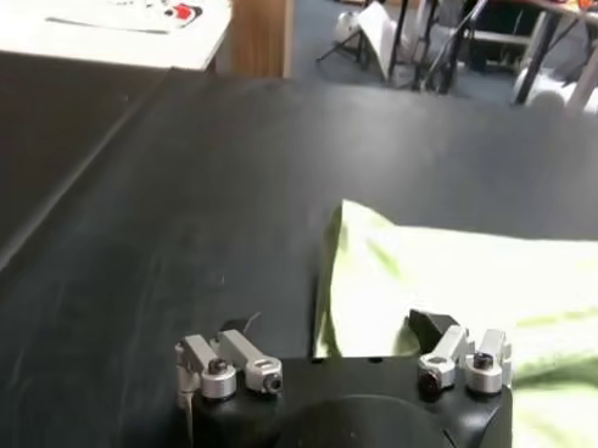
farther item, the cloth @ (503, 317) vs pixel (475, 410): The cloth @ (503, 317)
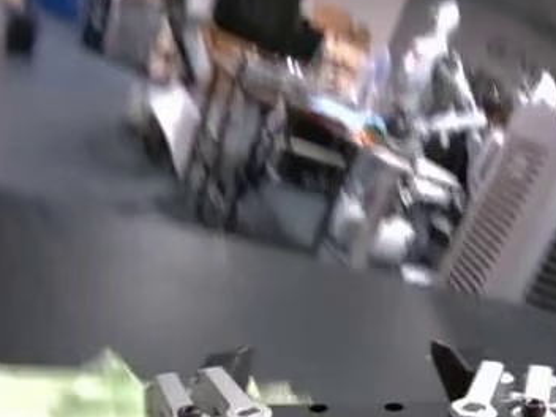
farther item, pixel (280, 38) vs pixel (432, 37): Pixel (432, 37)
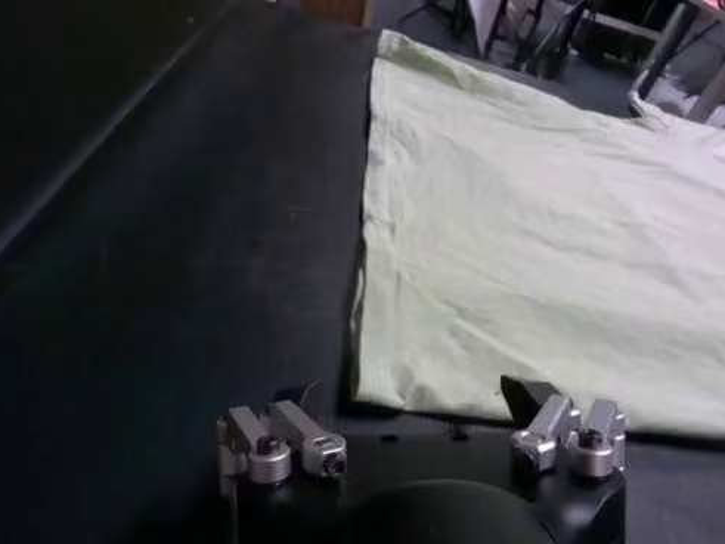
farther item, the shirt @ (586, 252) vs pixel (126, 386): The shirt @ (586, 252)
